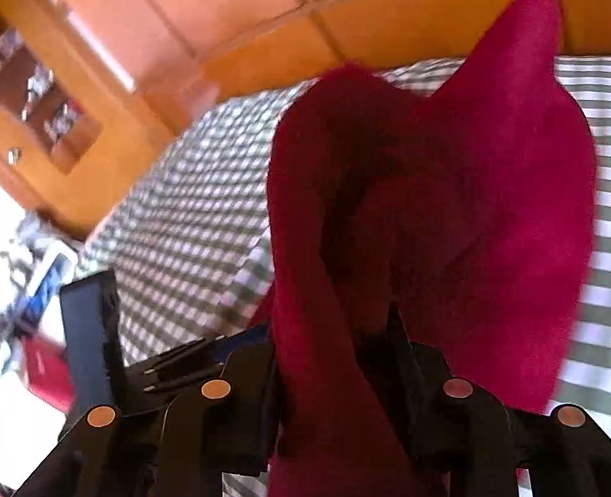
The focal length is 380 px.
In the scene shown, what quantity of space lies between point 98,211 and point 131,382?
2.249 metres

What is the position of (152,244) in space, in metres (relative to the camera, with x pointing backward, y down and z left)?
(-0.621, -0.004, 0.265)

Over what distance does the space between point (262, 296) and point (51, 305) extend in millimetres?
1785

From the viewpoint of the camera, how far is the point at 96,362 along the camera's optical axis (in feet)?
0.557

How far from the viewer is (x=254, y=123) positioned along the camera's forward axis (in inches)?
26.16

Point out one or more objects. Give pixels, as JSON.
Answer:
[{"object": "crimson garment", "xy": [460, 182]}, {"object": "glass-fronted wooden cupboard", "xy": [8, 82]}]

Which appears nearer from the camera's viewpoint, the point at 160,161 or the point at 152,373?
the point at 152,373

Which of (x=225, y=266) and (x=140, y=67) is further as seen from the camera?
(x=140, y=67)

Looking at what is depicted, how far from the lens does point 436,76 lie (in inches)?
17.43

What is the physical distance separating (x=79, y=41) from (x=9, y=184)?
0.988 m

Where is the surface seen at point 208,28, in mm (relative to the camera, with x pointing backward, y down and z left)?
(-689, -456, 214)

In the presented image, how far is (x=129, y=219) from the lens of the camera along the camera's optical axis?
74.6 cm

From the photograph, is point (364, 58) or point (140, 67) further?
point (140, 67)

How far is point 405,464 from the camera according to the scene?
2.89 inches

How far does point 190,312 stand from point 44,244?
1.742 metres

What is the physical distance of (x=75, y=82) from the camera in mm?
1972

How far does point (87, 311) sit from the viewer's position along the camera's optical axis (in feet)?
0.567

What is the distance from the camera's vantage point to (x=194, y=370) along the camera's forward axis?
273mm
